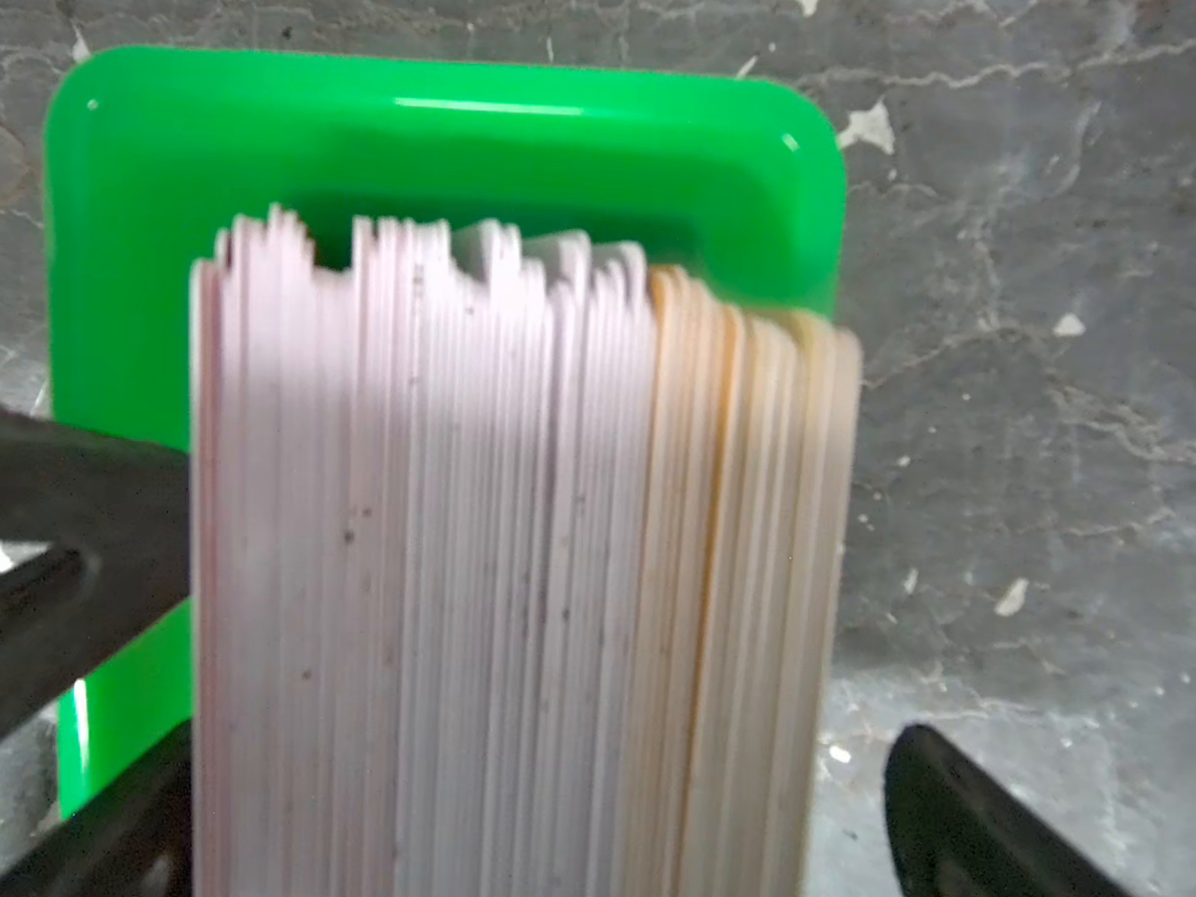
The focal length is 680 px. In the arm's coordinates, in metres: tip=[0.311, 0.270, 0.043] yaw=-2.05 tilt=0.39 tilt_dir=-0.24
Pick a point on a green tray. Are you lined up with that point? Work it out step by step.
Green tray: pixel (698, 169)
Spot straight below the gripper: (551, 756)
Error right in the picture: about 0.018 m
Error up in the picture: about 0.074 m
Picture right, in the arm's axes = (cos(yaw), sin(yaw)) = (cos(-2.05), sin(-2.05)) = (-0.461, -0.887)
Picture up, in the arm's axes = (-sin(yaw), cos(yaw)) = (0.887, -0.461)
Move = error right * picture right + error up * picture up = 0.018 * (-0.461, -0.887) + 0.074 * (0.887, -0.461) = (0.057, -0.050) m
Goal = tip + move = (0.311, 0.270) + (0.057, -0.050) = (0.368, 0.220) m
Distance to move = sqrt(0.057^2 + (-0.050)^2) = 0.076 m
Lined up (within 0.02 m)? 0.076 >= 0.02, so no
